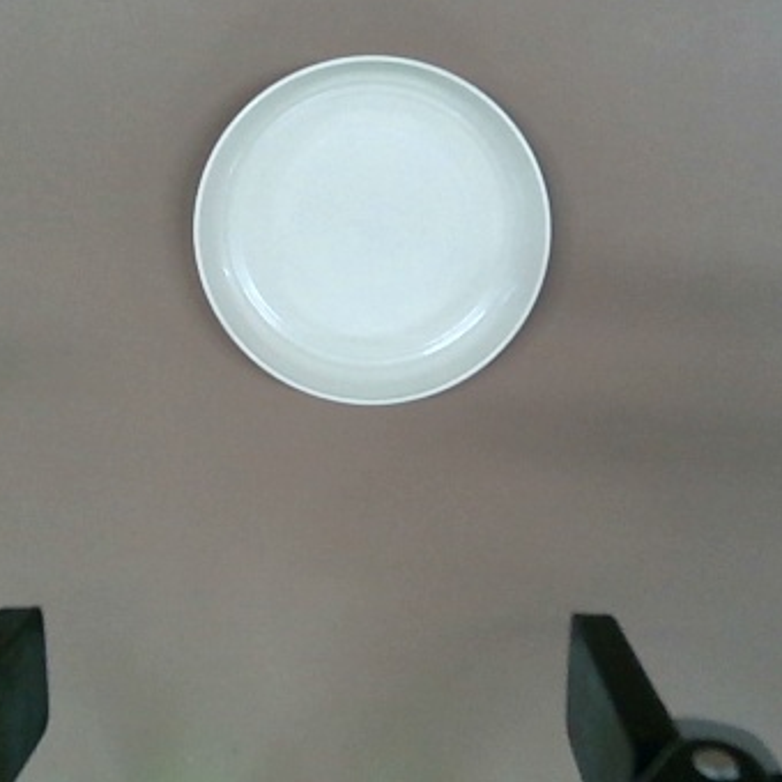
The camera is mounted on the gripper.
Operator: How much is the width of the empty beige plate? Use cm.
Robot: 19.9 centimetres.
Operator: The empty beige plate — depth? Use cm.
Robot: 51.5 centimetres.
